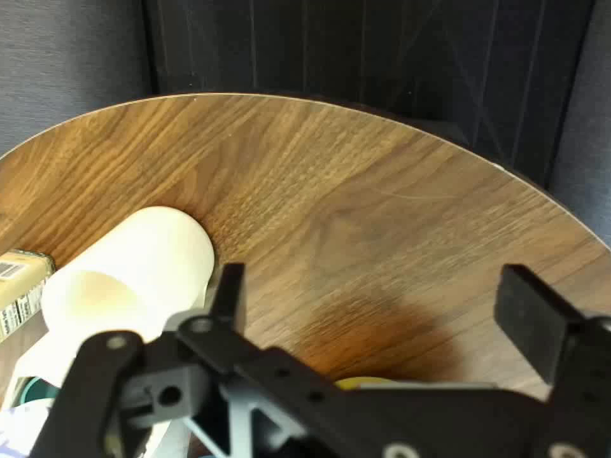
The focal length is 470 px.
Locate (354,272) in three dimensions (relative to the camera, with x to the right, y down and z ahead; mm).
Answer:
(36, 32, 349)

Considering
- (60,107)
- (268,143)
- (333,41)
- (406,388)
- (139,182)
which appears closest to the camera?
(406,388)

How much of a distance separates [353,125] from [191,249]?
145 millimetres

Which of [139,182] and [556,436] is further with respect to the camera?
[139,182]

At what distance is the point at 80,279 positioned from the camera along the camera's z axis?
1.046ft

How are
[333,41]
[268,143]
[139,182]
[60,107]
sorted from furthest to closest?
[333,41] → [60,107] → [139,182] → [268,143]

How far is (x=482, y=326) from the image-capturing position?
1.154 ft

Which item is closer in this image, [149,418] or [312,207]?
[149,418]

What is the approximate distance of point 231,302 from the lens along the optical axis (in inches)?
5.06

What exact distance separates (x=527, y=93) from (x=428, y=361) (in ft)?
2.77

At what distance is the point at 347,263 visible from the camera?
34.6 cm

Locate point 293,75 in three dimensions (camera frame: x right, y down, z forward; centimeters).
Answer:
(-2.9, -35.2, 107.1)

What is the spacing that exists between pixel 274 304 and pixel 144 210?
0.12 metres

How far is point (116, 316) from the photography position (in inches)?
13.27

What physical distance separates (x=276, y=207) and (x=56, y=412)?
0.846 feet

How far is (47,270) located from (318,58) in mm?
821

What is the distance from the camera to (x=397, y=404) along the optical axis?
0.09 m

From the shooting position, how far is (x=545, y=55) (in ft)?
3.21

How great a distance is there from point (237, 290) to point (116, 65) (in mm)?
885

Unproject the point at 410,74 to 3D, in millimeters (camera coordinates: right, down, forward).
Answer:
(230, -340, 1041)

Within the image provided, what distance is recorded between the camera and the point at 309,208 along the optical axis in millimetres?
332

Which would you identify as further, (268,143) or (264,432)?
(268,143)

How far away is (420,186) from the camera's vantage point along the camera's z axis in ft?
1.03
